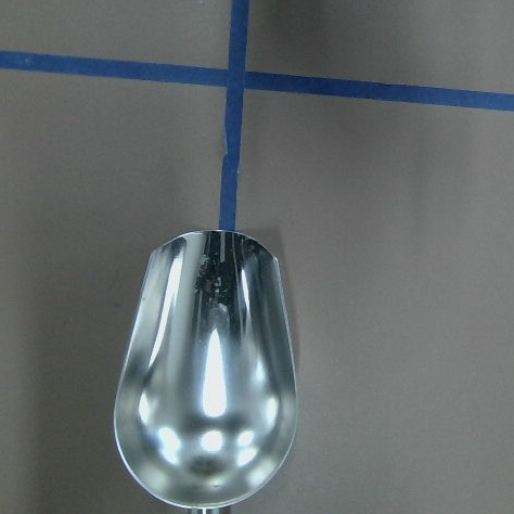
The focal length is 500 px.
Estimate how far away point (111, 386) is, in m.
0.305
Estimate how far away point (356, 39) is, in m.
0.297
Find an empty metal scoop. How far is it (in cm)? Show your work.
Pixel: (204, 373)
Endpoints: (123, 369), (294, 369)
Span in pixels = 294 - 123 = 171 px
Actual span ≈ 9.6 cm
Depth = focal length × actual span / span in pixels = 500 × 9.6 / 171 = 28.1 cm
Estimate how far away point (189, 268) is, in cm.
28.6
